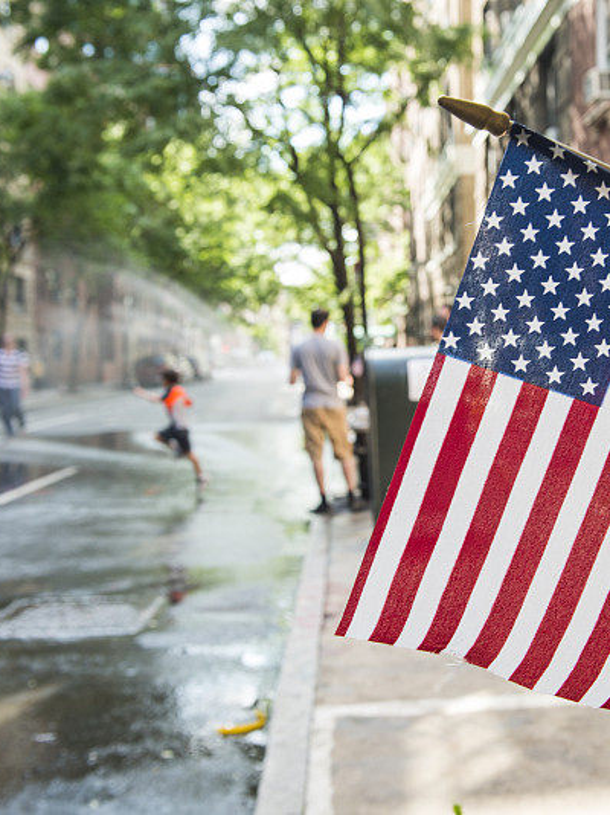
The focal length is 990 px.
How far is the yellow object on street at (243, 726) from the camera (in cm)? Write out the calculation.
Endpoints: (220, 734), (267, 715)
Physical size: about 23.4 cm
Size in pixels = sqrt((267 - 220)^2 + (734 - 715)^2) = 51 px
Depth = focal length * physical size / size in pixels = 990 * 23.4 / 51 = 454.2 cm
